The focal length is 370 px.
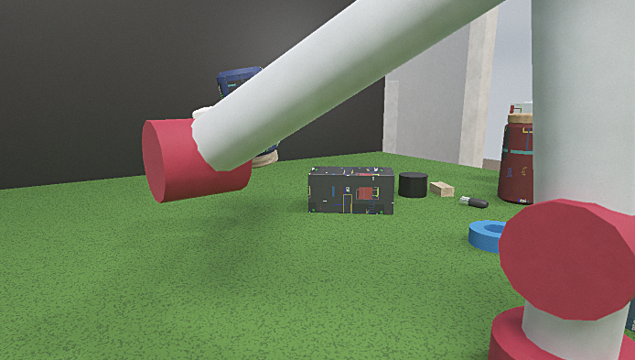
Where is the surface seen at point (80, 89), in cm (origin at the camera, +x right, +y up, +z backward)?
(-52.3, 19.9, -79.8)

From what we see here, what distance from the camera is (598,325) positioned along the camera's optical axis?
19.3 centimetres

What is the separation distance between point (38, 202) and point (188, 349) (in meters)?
0.58

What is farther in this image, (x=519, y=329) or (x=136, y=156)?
(x=136, y=156)

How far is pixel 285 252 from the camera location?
42.9cm

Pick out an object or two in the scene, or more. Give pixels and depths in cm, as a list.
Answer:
- box (351,190): 56.8 cm
- cylinder (413,185): 66.1 cm
- block (442,189): 67.2 cm

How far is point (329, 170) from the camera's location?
0.60m

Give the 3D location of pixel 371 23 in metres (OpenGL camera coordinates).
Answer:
(0.030, 0.085, -0.207)

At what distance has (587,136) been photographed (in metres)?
0.18

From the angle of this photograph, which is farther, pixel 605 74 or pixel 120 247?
pixel 120 247

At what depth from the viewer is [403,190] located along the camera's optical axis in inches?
26.42

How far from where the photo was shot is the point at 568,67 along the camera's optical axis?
7.24 inches

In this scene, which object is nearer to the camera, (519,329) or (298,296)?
(519,329)

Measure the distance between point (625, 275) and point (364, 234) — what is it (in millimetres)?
327

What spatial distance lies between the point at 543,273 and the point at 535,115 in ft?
0.27

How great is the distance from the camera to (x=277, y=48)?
40.15 inches

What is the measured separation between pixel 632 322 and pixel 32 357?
1.434 ft

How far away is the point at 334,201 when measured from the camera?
57.5 centimetres
